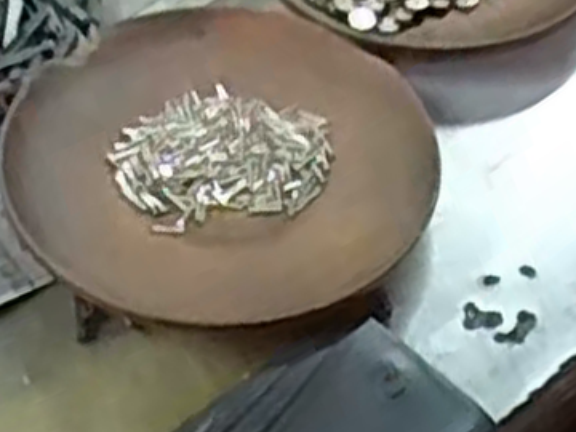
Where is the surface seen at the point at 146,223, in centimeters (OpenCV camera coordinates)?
(-3.8, 0.2, 31.7)

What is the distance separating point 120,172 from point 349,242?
6.7 centimetres

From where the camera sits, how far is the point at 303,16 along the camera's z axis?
36.4 cm

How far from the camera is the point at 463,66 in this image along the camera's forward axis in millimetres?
365

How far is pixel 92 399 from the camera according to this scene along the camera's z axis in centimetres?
29.4

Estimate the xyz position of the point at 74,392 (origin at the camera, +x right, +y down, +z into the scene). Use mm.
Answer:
(-53, 44, 295)

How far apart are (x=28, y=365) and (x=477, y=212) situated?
0.424 ft

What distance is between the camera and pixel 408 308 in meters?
0.31

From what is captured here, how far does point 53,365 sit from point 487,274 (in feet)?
0.39

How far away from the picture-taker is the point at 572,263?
1.055 ft

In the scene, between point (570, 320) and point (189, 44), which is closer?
point (570, 320)

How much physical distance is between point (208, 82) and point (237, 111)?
0.02 metres

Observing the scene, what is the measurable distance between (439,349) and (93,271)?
9.0 cm

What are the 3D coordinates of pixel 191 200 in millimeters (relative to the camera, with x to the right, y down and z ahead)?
(-26, -4, 324)

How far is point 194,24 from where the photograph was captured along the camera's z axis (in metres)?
0.36

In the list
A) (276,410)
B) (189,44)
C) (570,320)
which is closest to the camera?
(276,410)

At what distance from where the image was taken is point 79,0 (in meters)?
0.38

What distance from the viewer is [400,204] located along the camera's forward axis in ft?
1.04

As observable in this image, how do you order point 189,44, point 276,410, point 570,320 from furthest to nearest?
point 189,44
point 570,320
point 276,410

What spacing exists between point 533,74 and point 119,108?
12.7cm

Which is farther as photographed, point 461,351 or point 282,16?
point 282,16

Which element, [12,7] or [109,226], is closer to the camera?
[109,226]

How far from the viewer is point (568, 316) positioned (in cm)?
31.0
